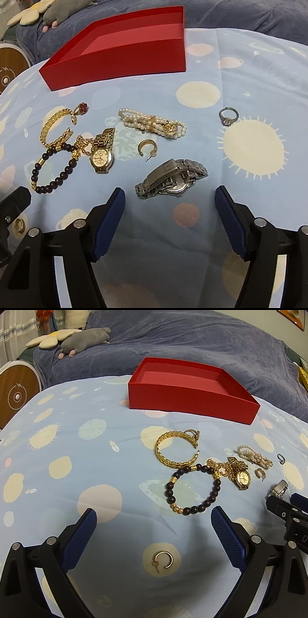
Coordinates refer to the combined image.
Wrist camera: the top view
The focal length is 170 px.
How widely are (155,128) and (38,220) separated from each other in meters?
0.154

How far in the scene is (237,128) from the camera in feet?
0.484

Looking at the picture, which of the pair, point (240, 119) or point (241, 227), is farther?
point (240, 119)

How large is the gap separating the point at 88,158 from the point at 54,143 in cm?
5.4

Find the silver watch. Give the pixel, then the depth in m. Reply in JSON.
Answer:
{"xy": [171, 179], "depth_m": 0.124}

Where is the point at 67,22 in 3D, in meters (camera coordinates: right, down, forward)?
(-0.548, -0.768, 0.706)

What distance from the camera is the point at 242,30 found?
250mm

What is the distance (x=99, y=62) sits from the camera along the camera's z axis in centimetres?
20.4

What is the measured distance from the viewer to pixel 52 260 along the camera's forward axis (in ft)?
0.204

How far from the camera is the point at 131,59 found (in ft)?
0.648

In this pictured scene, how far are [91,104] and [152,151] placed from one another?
0.383 feet

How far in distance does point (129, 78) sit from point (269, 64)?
208 mm

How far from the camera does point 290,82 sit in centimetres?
16.1

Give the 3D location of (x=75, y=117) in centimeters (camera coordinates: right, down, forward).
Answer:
(-10.0, -4.5, 19.8)

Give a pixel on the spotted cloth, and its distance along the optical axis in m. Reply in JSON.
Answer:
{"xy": [280, 80], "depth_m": 0.166}

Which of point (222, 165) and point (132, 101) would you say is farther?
point (132, 101)

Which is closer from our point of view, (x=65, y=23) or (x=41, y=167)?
(x=41, y=167)

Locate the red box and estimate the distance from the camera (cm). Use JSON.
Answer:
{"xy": [124, 55], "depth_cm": 19.2}

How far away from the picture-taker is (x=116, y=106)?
0.639ft

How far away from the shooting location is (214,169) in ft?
0.437
